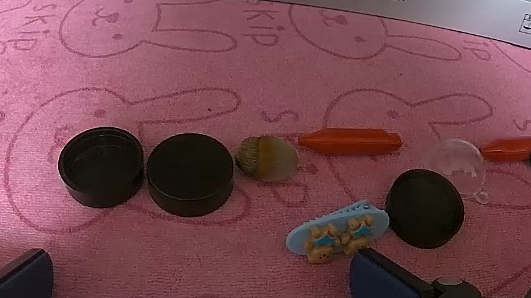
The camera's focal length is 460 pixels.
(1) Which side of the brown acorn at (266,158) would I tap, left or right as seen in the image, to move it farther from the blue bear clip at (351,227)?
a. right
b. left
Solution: a. right
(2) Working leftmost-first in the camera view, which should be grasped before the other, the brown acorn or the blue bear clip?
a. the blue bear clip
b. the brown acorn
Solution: b. the brown acorn
